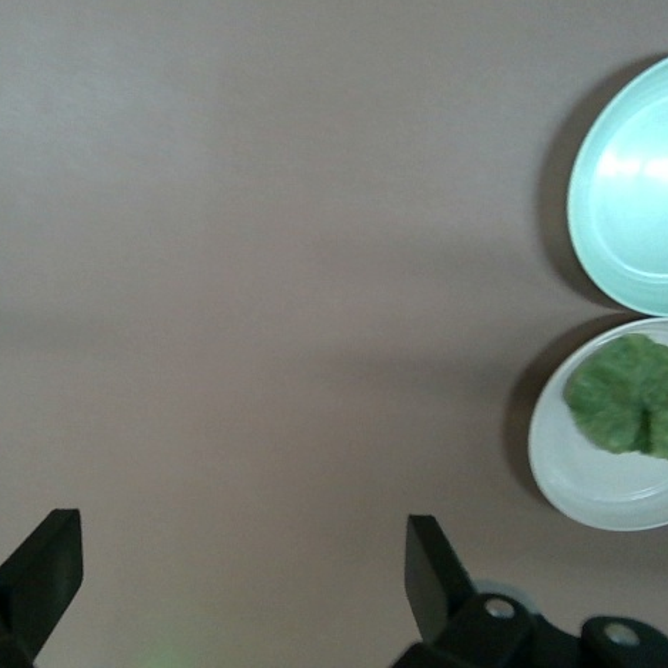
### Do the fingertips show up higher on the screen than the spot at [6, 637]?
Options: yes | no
yes

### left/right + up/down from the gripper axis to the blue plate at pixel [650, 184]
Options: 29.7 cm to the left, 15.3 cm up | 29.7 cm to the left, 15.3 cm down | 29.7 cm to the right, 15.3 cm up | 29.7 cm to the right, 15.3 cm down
29.7 cm to the right, 15.3 cm up

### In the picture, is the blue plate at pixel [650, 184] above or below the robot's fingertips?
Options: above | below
above

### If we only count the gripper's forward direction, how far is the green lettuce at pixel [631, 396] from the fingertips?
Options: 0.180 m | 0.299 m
0.299 m

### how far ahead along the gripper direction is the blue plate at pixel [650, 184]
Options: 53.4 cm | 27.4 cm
27.4 cm

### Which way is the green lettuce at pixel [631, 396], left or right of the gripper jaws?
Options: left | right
right

